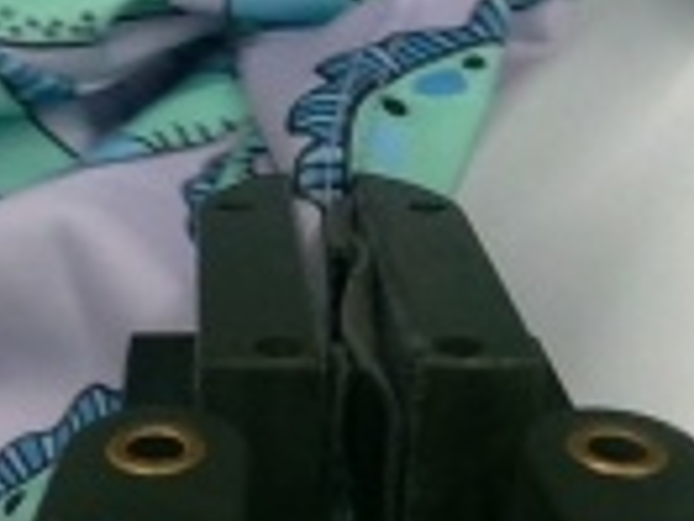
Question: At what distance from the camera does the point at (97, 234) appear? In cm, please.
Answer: That's 13.6 centimetres.

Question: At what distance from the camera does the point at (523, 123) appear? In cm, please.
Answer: That's 18.8 centimetres.

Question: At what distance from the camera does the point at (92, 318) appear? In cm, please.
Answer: That's 13.4 centimetres.

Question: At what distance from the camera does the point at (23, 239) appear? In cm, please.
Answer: That's 13.5 centimetres.

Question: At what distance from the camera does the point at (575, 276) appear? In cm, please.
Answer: That's 17.1 centimetres.

